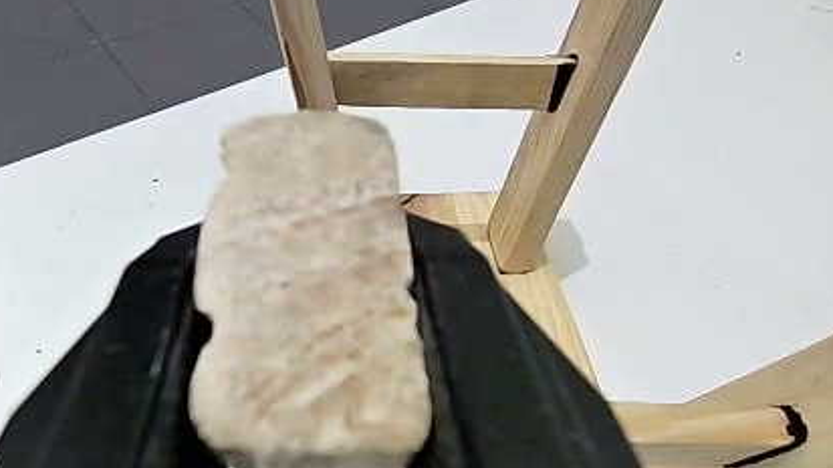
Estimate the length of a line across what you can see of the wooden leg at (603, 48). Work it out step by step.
Actual span ≈ 2.7 cm
Endpoints: (567, 32), (631, 62)
Span in pixels = √((631 − 567)² + (62 − 32)²) = 71 px
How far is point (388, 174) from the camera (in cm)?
7.5
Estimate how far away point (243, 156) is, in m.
0.075
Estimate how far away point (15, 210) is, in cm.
38.3
